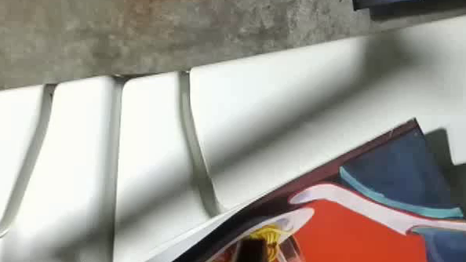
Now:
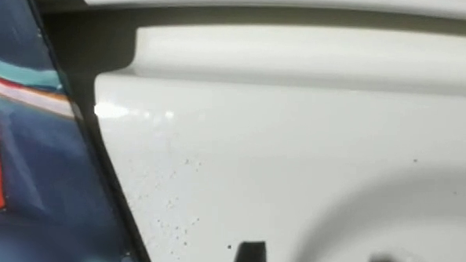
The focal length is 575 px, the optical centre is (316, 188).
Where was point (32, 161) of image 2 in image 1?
[446, 260]
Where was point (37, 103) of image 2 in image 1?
[449, 226]
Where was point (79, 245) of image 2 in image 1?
out of view
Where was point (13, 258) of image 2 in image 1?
out of view
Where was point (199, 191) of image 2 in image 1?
out of view
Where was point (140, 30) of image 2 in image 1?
out of view
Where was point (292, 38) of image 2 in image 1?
out of view
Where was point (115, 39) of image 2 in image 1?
[459, 179]
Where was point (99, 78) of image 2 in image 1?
out of view
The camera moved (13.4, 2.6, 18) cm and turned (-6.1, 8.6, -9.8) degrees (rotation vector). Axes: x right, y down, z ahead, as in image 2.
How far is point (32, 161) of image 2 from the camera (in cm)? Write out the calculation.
In image 1: (446, 260)
Lens distortion: small
With the camera's turn undone = (446, 260) rotated by (6.1, -8.6, 9.8) degrees = (349, 211)
Shift in x = 349 - 32 = 317 px
Pixels from centre = 349 - 316 = 33 px
Depth = (focal length * move right - pixels from centre * move ahead) / shift = (575 * 13.4 - 33 * 18) / 317 = (7705 - 594) / 317 = 7111 / 317 = 22.4 cm
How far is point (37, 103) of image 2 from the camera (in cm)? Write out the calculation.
In image 1: (449, 226)
Lens distortion: small
With the camera's turn undone = (449, 226) rotated by (6.1, -8.6, 9.8) degrees = (358, 179)
Shift in x = 358 - 37 = 321 px
Pixels from centre = 358 - 316 = 42 px
Depth = (focal length * move right - pixels from centre * move ahead) / shift = (575 * 13.4 - 42 * 18) / 321 = (7705 - 756) / 321 = 6949 / 321 = 21.6 cm
